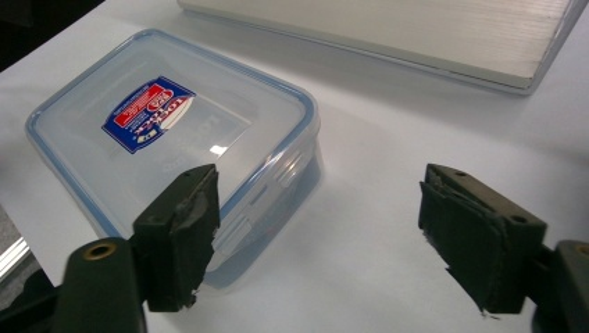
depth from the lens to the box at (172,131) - 0.169 m
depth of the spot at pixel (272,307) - 0.177 m
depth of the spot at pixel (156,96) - 0.190 m
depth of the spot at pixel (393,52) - 0.253 m
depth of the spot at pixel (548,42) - 0.217 m
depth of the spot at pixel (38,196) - 0.269 m
